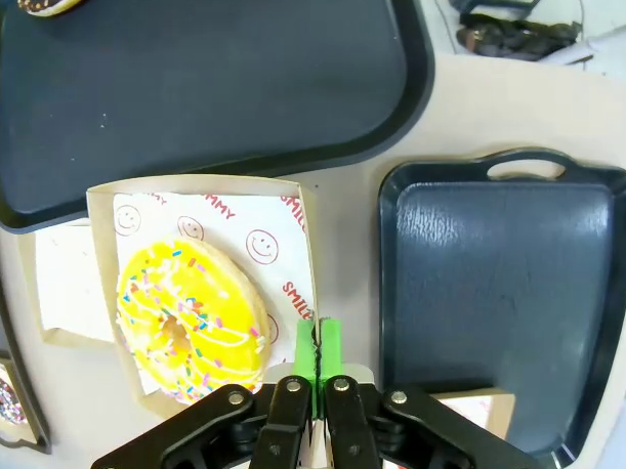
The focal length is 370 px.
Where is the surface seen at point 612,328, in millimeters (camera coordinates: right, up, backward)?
(341, -105, -315)

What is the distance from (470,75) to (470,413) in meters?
0.333

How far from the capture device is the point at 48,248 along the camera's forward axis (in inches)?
14.22

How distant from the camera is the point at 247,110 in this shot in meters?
0.319

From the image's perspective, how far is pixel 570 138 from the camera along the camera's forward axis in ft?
0.995

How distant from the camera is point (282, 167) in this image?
0.313m

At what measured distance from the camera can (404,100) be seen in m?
0.304

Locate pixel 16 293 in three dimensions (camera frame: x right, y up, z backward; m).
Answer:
(-0.394, -0.076, -0.379)

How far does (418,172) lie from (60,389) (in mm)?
526

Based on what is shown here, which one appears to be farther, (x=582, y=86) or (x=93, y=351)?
(x=93, y=351)

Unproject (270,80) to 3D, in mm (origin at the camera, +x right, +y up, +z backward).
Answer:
(-37, 138, -311)

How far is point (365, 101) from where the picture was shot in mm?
309

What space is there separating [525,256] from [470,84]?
0.567 ft

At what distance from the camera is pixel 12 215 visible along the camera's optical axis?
35.3 cm

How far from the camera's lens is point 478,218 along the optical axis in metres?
0.321

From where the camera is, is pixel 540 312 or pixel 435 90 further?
pixel 540 312

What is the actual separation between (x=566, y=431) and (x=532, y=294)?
0.753 feet

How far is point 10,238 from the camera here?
0.365 meters

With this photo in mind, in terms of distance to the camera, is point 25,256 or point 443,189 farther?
point 25,256

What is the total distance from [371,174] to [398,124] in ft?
0.168

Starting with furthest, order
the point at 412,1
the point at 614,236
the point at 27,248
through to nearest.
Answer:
the point at 27,248 > the point at 614,236 > the point at 412,1

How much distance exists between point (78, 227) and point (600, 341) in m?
0.608

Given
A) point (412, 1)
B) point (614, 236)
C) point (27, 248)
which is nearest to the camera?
point (412, 1)
